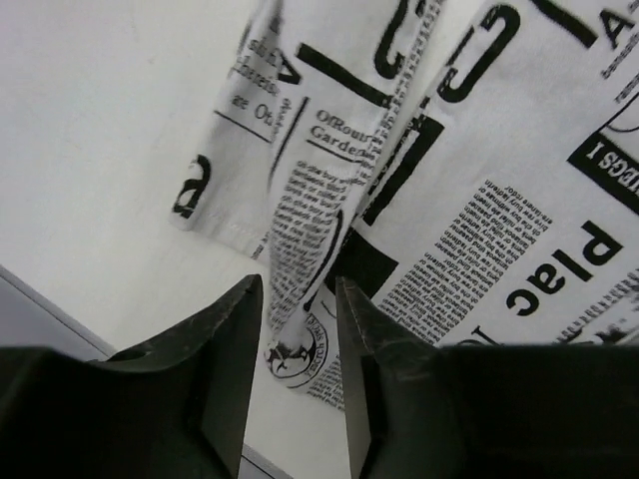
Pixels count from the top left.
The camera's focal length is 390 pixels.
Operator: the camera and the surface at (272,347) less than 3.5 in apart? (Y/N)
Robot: N.
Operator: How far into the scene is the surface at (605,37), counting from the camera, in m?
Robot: Approx. 0.152 m.
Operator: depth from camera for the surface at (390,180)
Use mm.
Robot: Approx. 181 mm.
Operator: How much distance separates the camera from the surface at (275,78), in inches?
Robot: Approx. 6.9 in.
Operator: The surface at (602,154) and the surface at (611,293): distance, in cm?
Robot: Approx. 6.7 cm.
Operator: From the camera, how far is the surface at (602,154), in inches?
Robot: Approx. 6.5 in.
